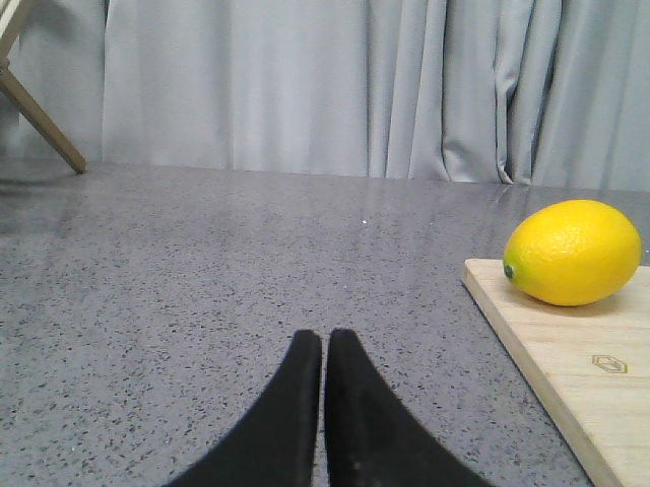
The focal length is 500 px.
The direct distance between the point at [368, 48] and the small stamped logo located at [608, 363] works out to 50.9 cm.
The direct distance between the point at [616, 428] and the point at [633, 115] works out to 64.3 cm.
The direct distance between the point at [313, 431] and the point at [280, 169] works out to 64.5 cm.
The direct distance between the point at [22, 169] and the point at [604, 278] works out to 64.4 cm.
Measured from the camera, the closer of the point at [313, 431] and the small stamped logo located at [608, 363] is the point at [313, 431].
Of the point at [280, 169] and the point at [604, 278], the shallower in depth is the point at [604, 278].
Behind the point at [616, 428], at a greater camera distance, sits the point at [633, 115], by 50.6 cm.
